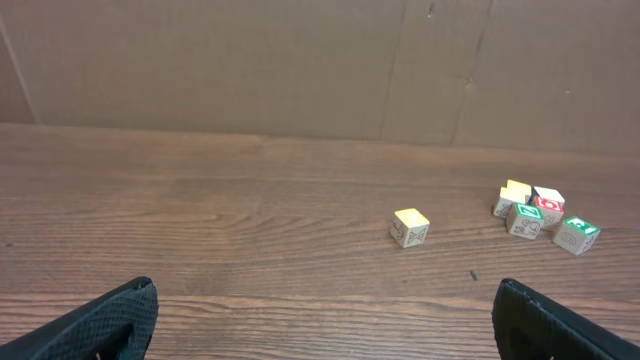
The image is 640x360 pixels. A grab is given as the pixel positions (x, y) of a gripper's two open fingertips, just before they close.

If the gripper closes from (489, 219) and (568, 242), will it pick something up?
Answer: No

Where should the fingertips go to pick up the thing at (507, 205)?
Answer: [[488, 205], [560, 223]]

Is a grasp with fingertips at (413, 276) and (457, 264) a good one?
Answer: No

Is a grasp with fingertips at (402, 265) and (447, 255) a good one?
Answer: No

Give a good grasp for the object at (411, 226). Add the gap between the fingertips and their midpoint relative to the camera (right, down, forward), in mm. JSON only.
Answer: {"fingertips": [[385, 218], [435, 249]], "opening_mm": 71, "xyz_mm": [102, 61, 383]}

